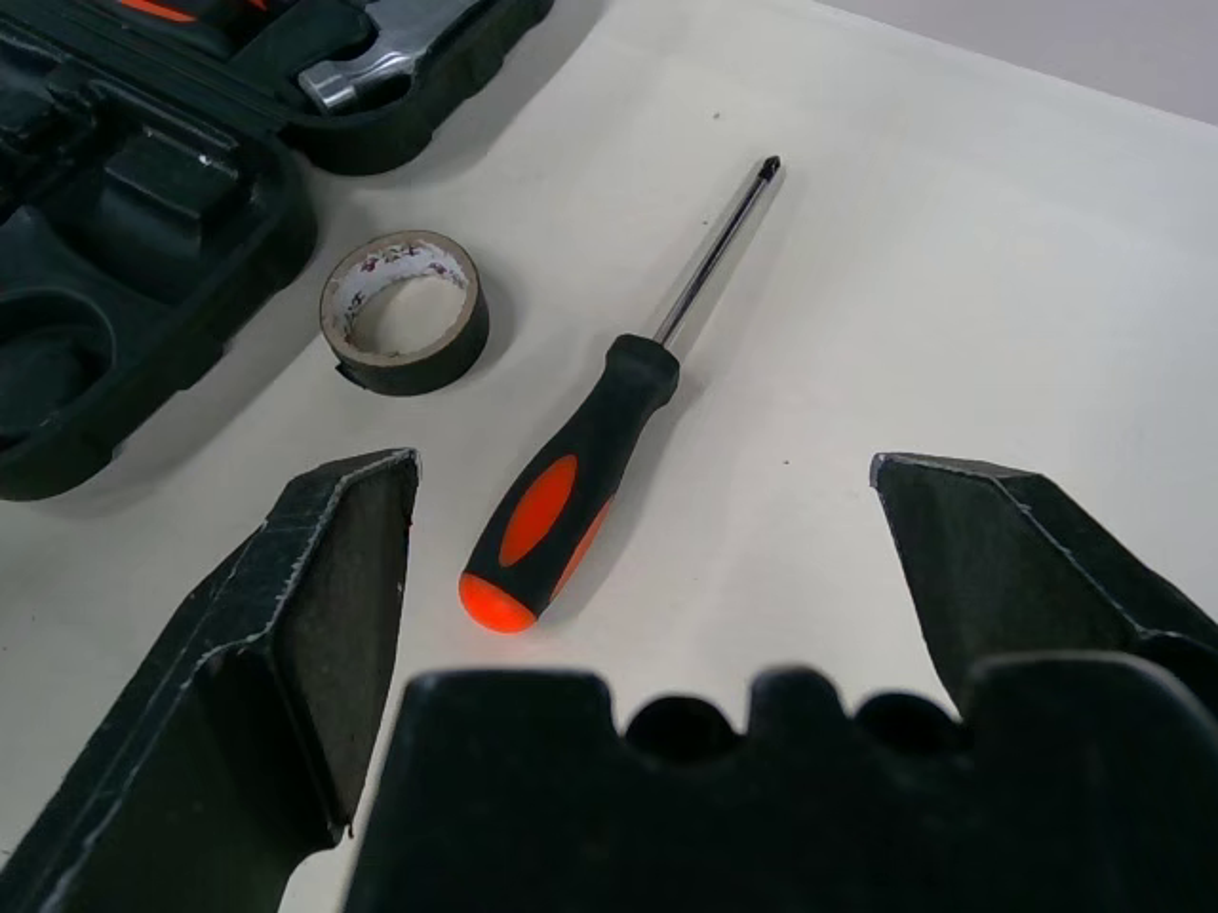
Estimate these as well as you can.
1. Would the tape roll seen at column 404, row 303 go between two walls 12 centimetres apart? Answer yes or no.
yes
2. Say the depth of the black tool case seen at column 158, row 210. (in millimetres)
It's about 247 millimetres away.
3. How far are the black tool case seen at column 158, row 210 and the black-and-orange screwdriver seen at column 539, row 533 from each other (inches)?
6.8 inches
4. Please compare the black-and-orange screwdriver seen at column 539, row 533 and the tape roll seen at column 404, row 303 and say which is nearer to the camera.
The black-and-orange screwdriver is the nearer one.
